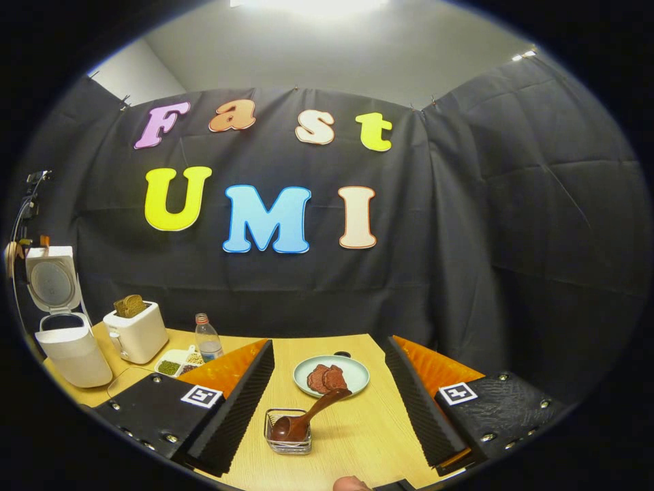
Of the spot at pixel 201,325 and the spot at pixel 284,339, which one is farther from the camera?

spot at pixel 284,339

Hey, which is nearer the camera, the spot at pixel 343,191 or the spot at pixel 486,359?

spot at pixel 486,359

110 cm — is the spot at pixel 232,348 closer than that to the camera? Write 1 for yes and 0 for no.

1

Based on this photo, what's the distance between the spot at pixel 383,331 and the spot at pixel 284,339? Give it in centimetres.

45.4

